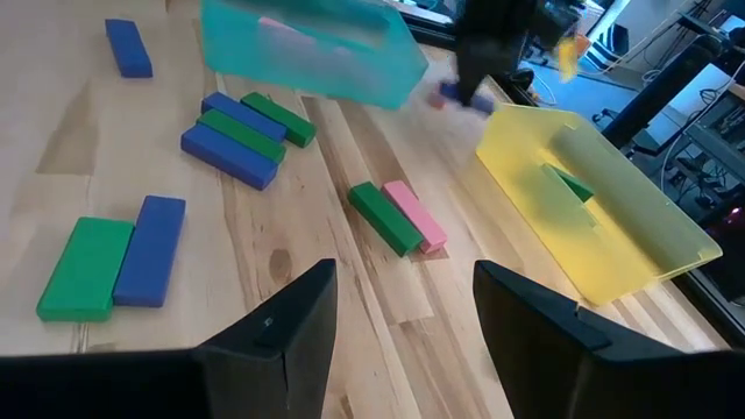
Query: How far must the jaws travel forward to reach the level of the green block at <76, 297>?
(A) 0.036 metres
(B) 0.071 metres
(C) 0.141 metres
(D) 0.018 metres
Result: B
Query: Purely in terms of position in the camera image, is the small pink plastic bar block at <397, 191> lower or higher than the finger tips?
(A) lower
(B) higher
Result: B
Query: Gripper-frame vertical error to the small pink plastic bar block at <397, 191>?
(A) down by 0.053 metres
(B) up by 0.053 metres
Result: A
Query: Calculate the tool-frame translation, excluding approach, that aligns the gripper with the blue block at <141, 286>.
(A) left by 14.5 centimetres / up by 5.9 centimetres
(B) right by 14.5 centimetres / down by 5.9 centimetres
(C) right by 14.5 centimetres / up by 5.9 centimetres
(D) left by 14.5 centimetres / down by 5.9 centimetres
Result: D
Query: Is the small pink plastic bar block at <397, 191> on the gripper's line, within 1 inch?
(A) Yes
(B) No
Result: B
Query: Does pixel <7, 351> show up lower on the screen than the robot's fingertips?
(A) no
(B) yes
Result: B
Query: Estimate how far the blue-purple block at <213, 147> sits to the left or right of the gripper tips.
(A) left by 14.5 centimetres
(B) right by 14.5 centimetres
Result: A
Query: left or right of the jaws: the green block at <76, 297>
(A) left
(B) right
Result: A
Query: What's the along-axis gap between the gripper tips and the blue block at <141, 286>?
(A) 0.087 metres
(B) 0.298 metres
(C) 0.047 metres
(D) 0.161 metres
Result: A
